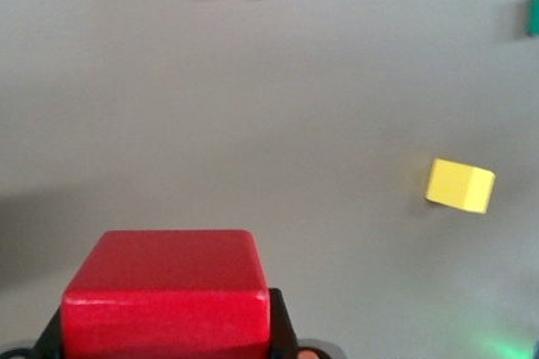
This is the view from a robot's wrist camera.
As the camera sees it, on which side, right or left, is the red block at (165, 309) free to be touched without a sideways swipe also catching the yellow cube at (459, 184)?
Left

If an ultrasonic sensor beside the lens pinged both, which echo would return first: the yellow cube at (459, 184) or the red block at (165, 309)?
The red block

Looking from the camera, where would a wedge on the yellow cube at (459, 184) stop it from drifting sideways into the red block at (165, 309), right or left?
Left

